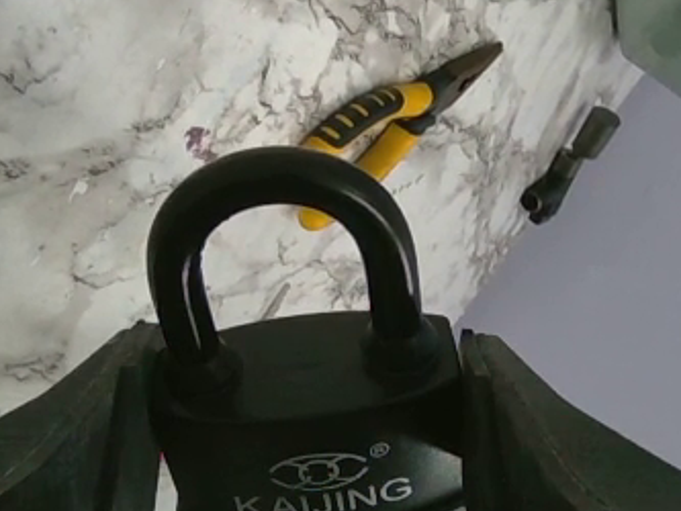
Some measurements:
<question>Is distance camera to the spot at pixel column 158, row 436 smaller than 60 mm?</question>
<answer>nope</answer>
<question>Is the spot at pixel column 432, row 142 less than 900 mm from the camera?</question>
<answer>yep</answer>
<question>How far is the spot at pixel column 581, row 107 from where the picture was taken? No need to be exact.</question>
<answer>695 mm</answer>
<question>Quick one: depth of the black padlock @ column 307, row 460? No need to be exact.</question>
<answer>134 mm</answer>
<question>Tell me: the spot at pixel column 119, row 117 or the spot at pixel column 567, row 211, which is nearer the camera?</question>
<answer>the spot at pixel column 119, row 117</answer>
